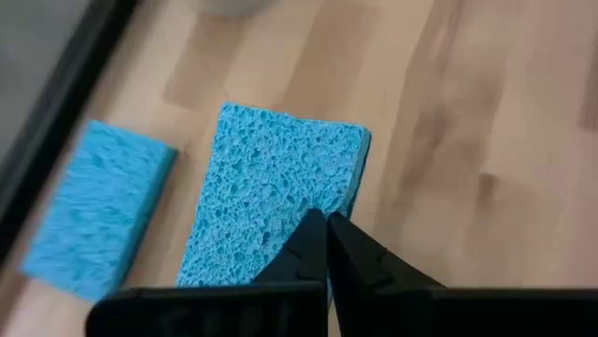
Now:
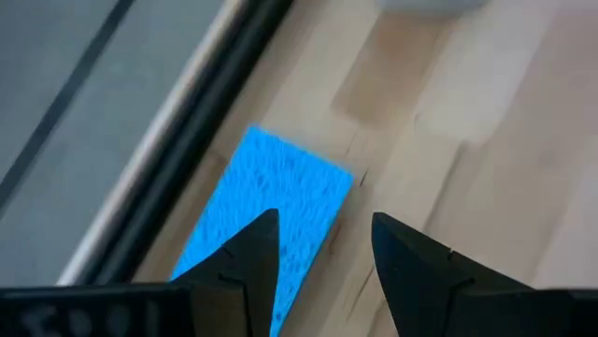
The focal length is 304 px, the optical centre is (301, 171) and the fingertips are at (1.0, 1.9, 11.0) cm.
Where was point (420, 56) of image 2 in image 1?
[228, 47]
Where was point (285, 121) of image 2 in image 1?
[126, 114]
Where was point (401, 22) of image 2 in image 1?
[213, 22]
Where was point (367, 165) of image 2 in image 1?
[189, 138]
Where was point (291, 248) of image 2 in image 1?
[122, 207]
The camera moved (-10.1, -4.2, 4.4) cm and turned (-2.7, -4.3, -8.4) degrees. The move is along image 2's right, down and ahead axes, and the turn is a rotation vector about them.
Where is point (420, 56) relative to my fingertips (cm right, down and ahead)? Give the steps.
Same point in image 1: (228, 47)
Lens distortion: small
Corrected for the turn = (228, 47) rotated by (2.7, 4.3, 8.4) degrees = (270, 24)
Parallax in x = 270 - 420 = -150 px
Pixels from centre = 270 - 301 = -31 px
Depth = (focal length × move right - pixels from centre × move ahead) / parallax = (304 × (-10.1) - (-31) × 4.4) / (-150) = (-3070.4 - (-136.4)) / (-150) = -2934 / (-150) = 19.6 cm
Right of the camera = (x - centre x) × depth / focal length = (420 - 301) × 19.6 / 304 = 7.7 cm
Down from the camera = (y - centre y) × depth / focal length = (56 - 171) × 19.6 / 304 = -7.4 cm
Offset = (right, down, depth) - fingertips = (7.7, -7.4, 19.6) - (1.0, 1.9, 11.0) = (6.7, -9.3, 8.6) cm
Would the fingertips close on that exact spot? no
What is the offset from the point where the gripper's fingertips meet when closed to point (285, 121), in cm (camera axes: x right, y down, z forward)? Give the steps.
Same point in image 1: (126, 114)
Lens distortion: small
Corrected for the turn = (126, 114) rotated by (2.7, 4.3, 8.4) degrees = (164, 79)
Parallax in x = 164 - 285 = -121 px
Pixels from centre = 164 - 301 = -137 px
Depth = (focal length × move right - pixels from centre × move ahead) / parallax = (304 × (-10.1) - (-137) × 4.4) / (-121) = (-3070.4 - (-602.8)) / (-121) = -2467.6 / (-121) = 20.4 cm
Right of the camera = (x - centre x) × depth / focal length = (285 - 301) × 20.4 / 304 = -1.1 cm
Down from the camera = (y - centre y) × depth / focal length = (121 - 171) × 20.4 / 304 = -3.4 cm
Offset = (right, down, depth) - fingertips = (-1.1, -3.4, 20.4) - (1.0, 1.9, 11.0) = (-2.1, -5.3, 9.4) cm
Would the fingertips close on that exact spot? no
